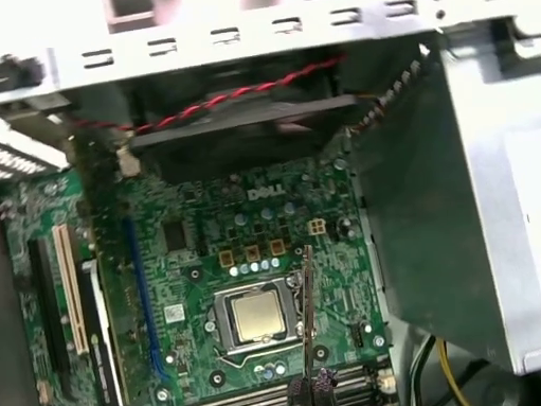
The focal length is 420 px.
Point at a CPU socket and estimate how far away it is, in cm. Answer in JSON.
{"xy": [256, 315], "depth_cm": 29.2}
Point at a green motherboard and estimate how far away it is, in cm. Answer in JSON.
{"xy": [197, 276], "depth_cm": 29.5}
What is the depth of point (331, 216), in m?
0.306
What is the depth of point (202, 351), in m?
0.294
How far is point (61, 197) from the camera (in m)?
0.289
